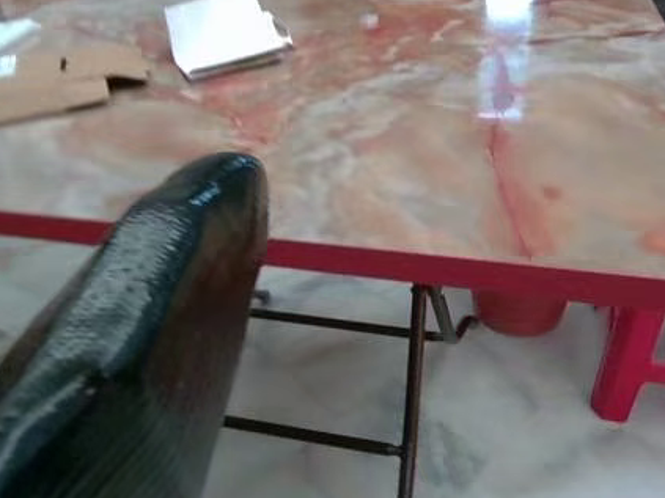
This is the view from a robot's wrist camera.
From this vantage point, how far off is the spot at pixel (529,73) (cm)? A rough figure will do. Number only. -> 49
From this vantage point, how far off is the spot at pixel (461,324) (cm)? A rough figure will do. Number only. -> 130
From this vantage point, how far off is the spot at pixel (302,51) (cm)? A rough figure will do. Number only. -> 57
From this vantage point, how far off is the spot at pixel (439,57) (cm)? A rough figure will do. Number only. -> 53
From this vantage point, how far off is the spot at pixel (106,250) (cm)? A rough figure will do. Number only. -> 7
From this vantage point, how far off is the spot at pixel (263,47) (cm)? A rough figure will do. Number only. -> 53
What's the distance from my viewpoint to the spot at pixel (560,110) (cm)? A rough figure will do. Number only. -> 42
